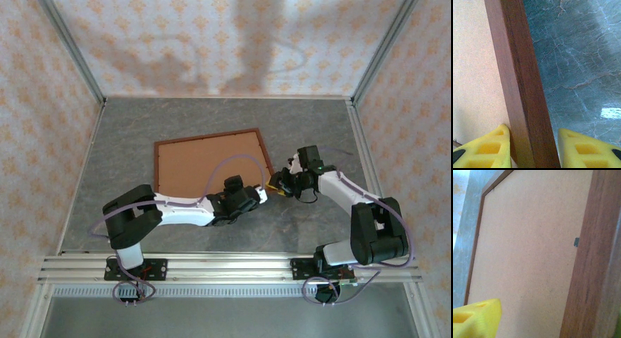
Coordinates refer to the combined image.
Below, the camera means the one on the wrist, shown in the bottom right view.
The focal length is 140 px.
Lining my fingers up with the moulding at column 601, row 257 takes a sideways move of 22mm right.
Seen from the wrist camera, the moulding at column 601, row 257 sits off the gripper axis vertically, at 45mm up.
